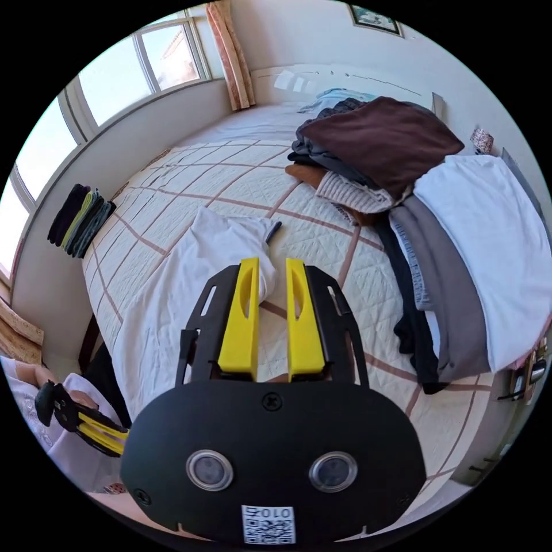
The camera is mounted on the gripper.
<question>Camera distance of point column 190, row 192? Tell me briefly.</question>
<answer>0.47m.</answer>
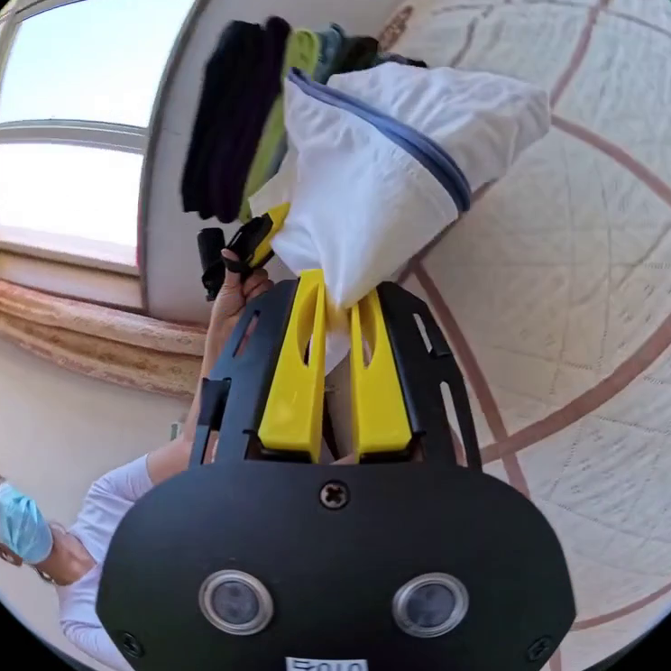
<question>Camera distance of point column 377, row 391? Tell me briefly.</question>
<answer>0.07m.</answer>
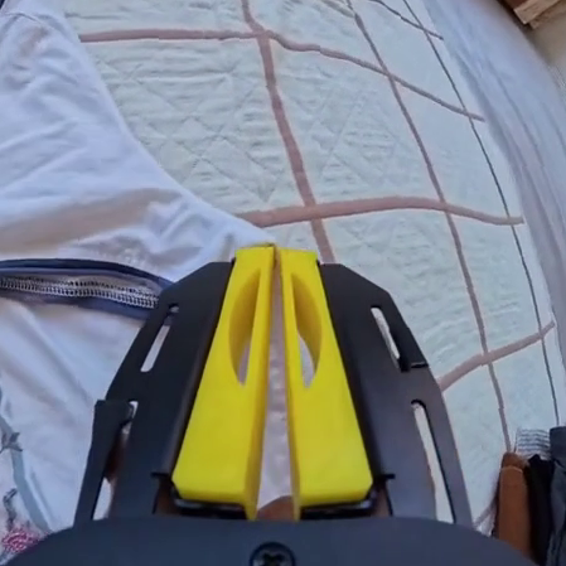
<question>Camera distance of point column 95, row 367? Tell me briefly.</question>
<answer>0.19m.</answer>
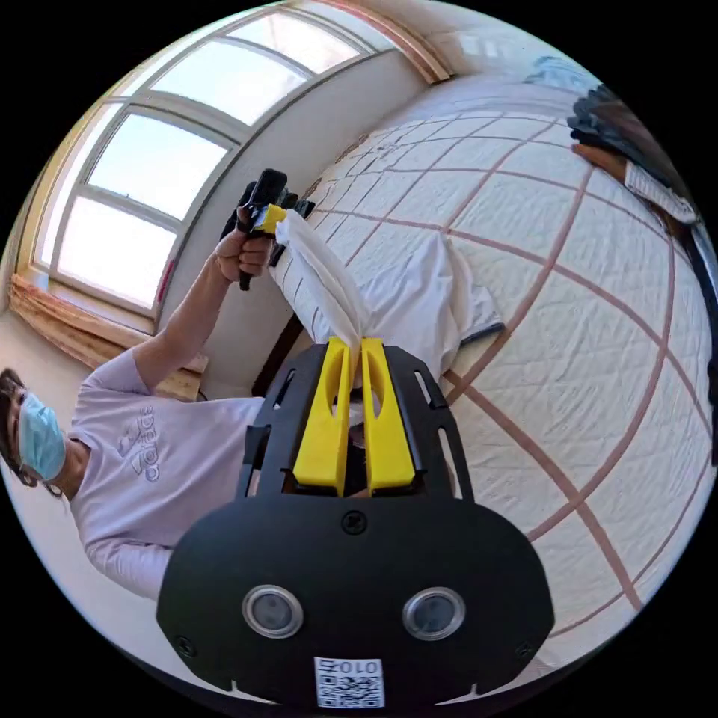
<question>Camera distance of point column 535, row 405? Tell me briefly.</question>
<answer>0.18m.</answer>
